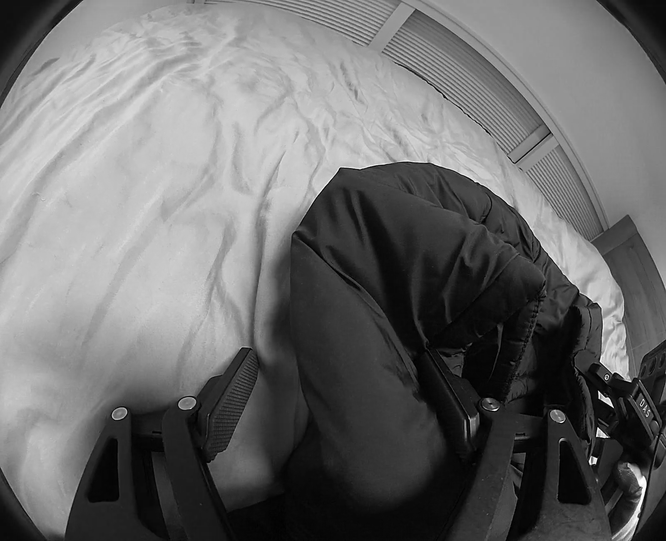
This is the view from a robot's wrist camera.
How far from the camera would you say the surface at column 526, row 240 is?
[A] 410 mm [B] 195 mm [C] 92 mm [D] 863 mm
B
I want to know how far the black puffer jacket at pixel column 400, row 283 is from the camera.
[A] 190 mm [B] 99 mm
B
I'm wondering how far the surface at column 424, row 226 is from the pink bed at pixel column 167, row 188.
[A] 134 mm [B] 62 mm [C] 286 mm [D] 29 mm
A
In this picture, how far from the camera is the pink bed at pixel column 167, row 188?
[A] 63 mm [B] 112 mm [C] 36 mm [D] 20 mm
B
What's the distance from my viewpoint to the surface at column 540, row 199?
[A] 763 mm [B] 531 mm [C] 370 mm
B
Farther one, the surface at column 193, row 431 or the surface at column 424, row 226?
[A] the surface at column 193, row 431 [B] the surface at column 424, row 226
B
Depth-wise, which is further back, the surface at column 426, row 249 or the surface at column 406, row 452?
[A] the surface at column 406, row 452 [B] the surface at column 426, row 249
B
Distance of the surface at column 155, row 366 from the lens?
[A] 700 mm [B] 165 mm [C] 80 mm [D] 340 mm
C
